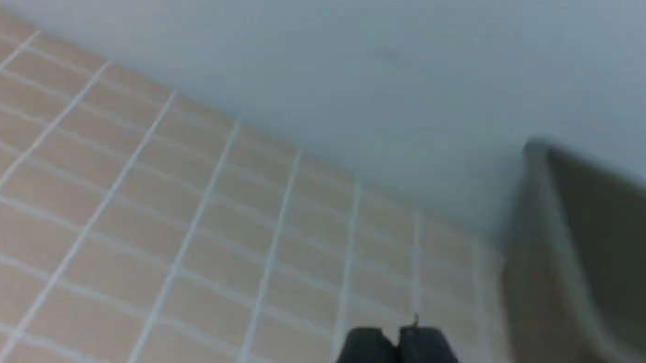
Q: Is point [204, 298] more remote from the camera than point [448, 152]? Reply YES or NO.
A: NO.
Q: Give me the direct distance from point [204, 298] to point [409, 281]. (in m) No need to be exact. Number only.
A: 0.15
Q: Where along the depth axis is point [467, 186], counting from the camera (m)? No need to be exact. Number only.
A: 0.61
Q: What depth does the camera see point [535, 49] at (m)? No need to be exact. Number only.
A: 0.55
